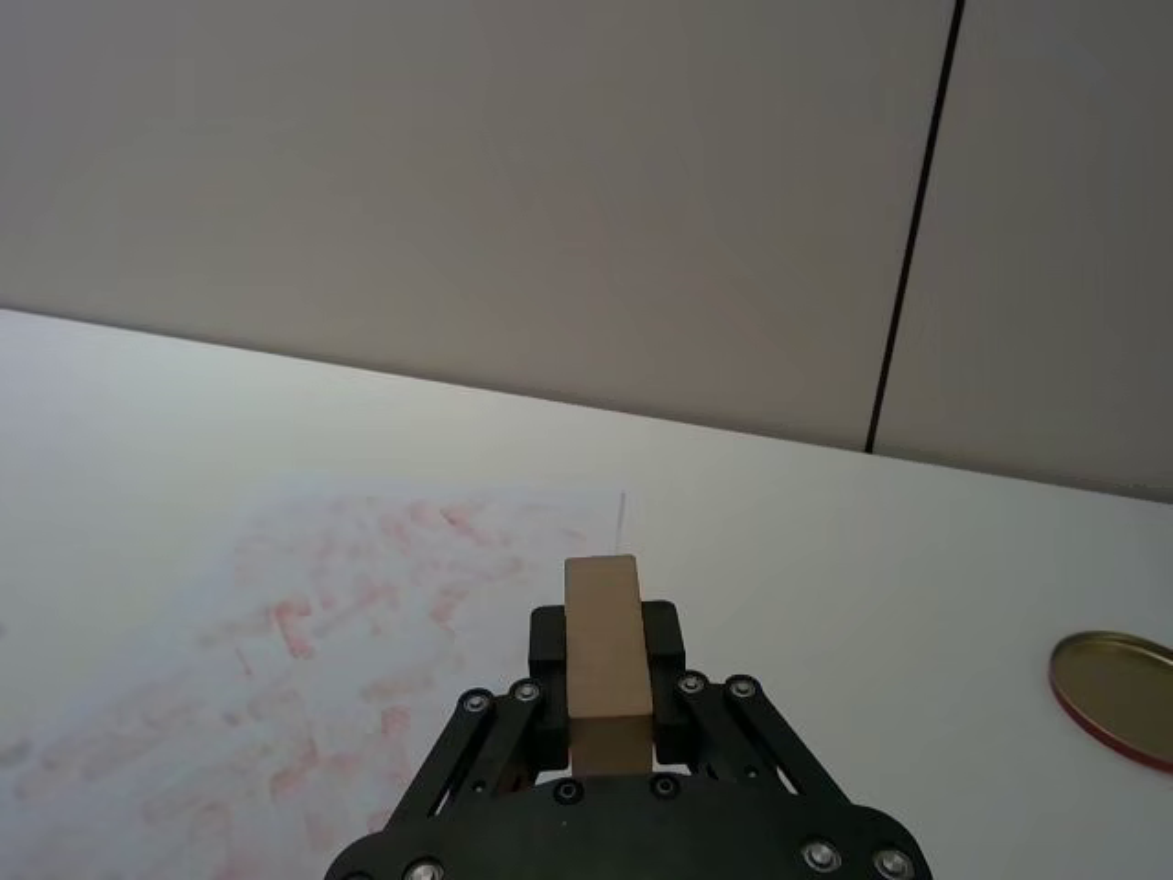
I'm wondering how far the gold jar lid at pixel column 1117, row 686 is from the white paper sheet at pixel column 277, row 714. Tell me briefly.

roughly 0.331 metres

